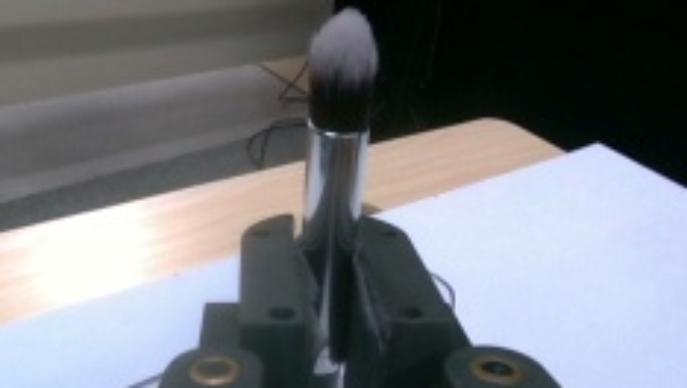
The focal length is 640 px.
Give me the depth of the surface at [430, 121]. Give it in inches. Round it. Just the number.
61
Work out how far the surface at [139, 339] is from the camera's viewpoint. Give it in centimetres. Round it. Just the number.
29
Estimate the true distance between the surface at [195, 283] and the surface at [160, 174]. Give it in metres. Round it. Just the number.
1.43
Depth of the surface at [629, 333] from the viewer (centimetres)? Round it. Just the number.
37
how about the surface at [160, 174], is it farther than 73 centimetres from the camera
yes
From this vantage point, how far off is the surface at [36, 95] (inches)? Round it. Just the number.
53
